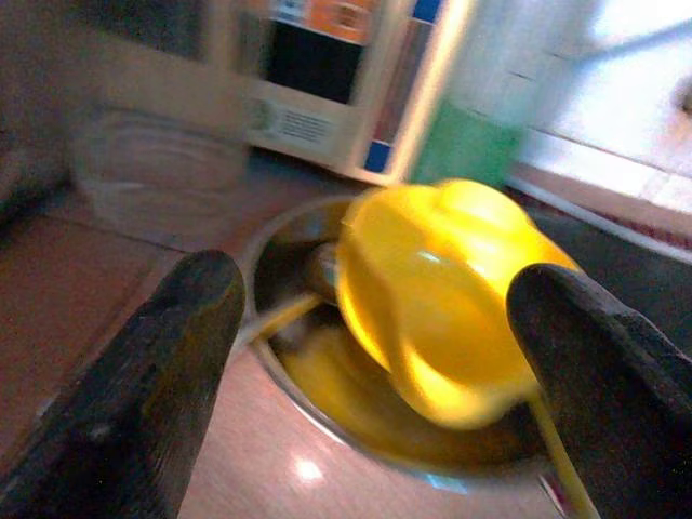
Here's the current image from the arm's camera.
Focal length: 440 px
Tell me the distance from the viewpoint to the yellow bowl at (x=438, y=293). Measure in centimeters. Roughly 16.3 centimeters
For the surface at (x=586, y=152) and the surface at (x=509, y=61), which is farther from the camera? The surface at (x=586, y=152)
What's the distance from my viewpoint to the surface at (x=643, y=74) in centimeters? Roughly 39.9 centimeters
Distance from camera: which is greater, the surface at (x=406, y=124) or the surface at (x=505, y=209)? The surface at (x=406, y=124)
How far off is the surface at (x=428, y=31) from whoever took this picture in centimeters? Roughly 23.1 centimeters
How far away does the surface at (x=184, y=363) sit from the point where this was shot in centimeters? Roughly 6.8 centimeters
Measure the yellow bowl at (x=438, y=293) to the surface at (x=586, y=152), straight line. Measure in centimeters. Roughly 37.3 centimeters
